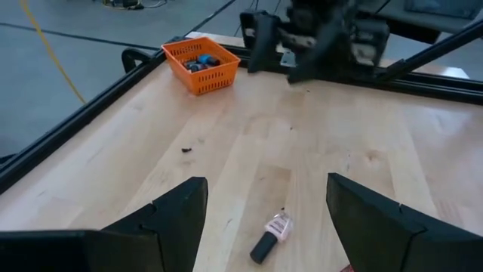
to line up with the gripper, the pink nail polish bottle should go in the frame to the left.
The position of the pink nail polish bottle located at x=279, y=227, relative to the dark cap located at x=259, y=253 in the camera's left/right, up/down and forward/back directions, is 0.9 in right, 0.8 in up and 0.9 in forward.
